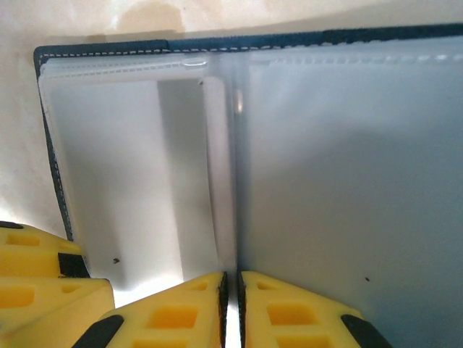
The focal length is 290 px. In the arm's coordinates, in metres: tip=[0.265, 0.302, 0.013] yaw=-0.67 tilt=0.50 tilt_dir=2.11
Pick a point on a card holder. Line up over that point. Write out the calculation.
Card holder: at (109, 47)
Spot straight below the gripper: (233, 284)
Error right in the image ≈ -0.041 m
Error up in the image ≈ 0.074 m
Image right, in the arm's axes = (cos(yaw), sin(yaw)) = (cos(-0.67), sin(-0.67)) = (0.784, -0.621)
Image up, in the arm's axes = (-sin(yaw), cos(yaw)) = (0.621, 0.784)
Move = error right × image right + error up × image up = -0.041 × (0.784, -0.621) + 0.074 × (0.621, 0.784) = (0.014, 0.083) m
Target = tip + move = (0.265, 0.302) + (0.014, 0.083) = (0.279, 0.385) m
Distance to move = √(0.014² + 0.083²) = 0.084 m
Lined up before the move (within 0.02 m)? 0.084 ≥ 0.02, so no
